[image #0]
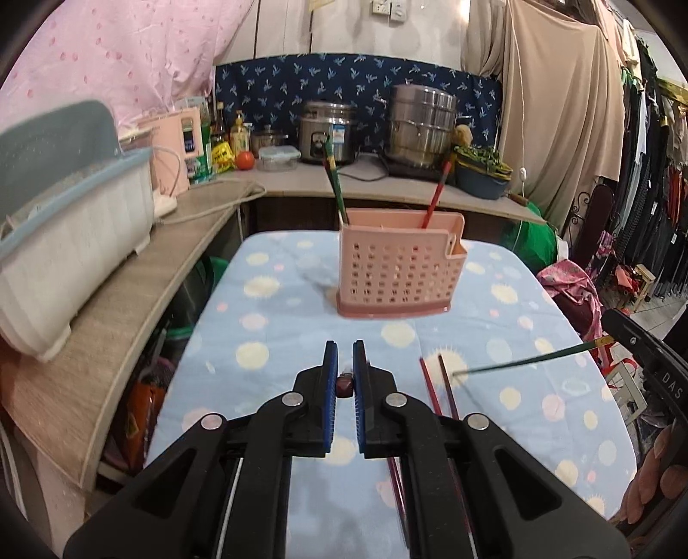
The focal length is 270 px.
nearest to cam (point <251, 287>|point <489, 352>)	point <489, 352>
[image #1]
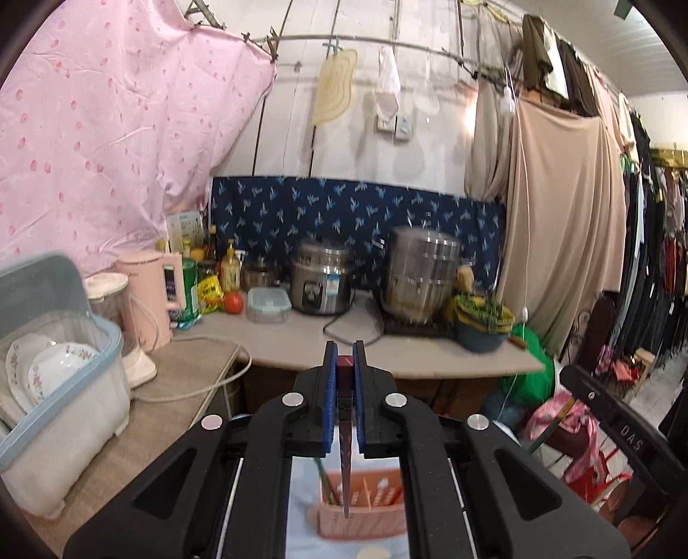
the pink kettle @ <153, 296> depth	54 centimeters
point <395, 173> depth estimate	123 centimeters
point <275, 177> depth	111 centimeters
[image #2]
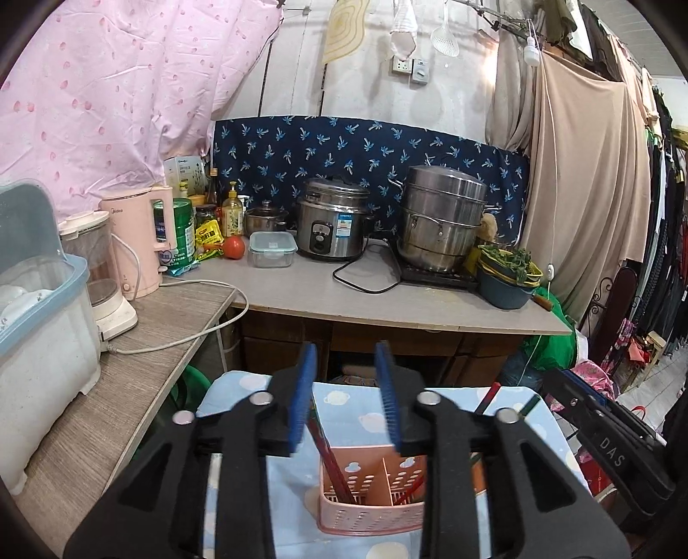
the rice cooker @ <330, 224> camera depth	83 centimeters
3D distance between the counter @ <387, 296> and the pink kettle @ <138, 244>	65 centimeters
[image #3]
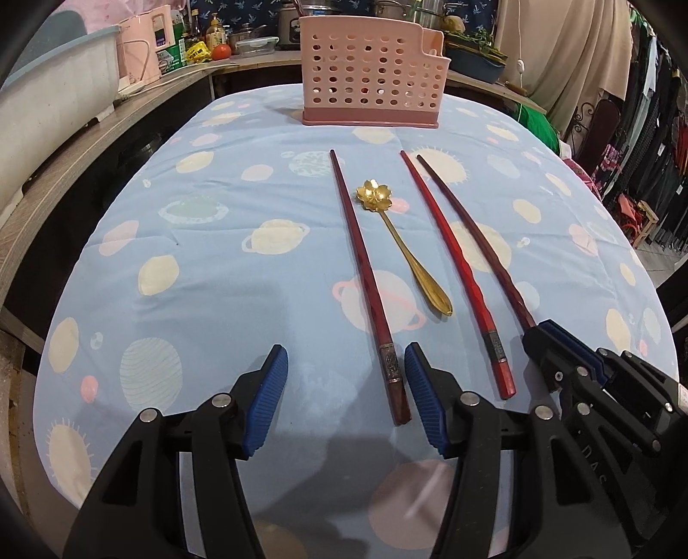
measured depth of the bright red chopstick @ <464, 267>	16 centimeters
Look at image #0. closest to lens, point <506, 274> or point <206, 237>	point <206, 237>
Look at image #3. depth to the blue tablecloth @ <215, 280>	15 centimeters
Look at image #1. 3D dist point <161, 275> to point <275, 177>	72 centimeters
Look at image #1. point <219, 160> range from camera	104 centimeters
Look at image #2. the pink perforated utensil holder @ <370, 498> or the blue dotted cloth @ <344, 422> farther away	the blue dotted cloth
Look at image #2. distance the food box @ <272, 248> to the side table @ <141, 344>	48 centimeters
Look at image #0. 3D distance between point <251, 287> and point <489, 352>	40 centimeters
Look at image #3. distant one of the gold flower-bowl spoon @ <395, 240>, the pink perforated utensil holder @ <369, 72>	the pink perforated utensil holder
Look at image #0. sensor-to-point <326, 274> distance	48 centimeters
